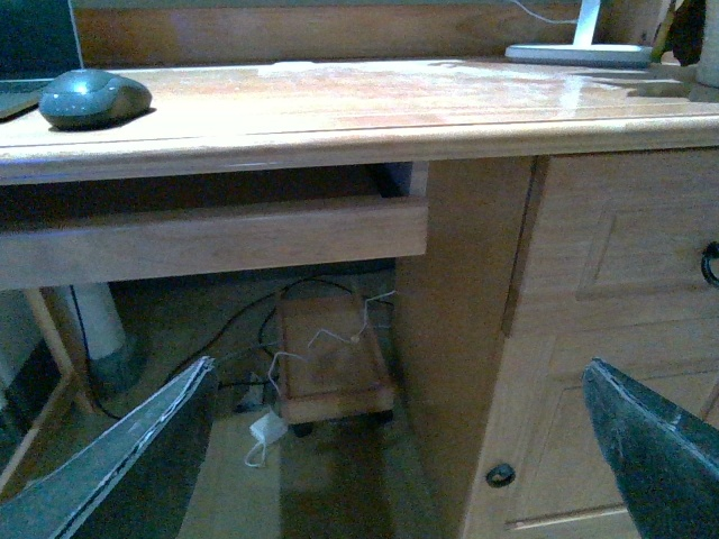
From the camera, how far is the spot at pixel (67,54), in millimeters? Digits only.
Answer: 536
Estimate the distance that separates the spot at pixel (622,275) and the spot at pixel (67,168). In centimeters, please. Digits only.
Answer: 47.4
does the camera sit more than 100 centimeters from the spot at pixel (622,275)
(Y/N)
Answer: N
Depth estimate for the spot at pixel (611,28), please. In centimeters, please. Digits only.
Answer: 73.7
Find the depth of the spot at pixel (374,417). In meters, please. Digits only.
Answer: 1.005
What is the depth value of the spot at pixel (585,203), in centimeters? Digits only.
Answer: 38.4
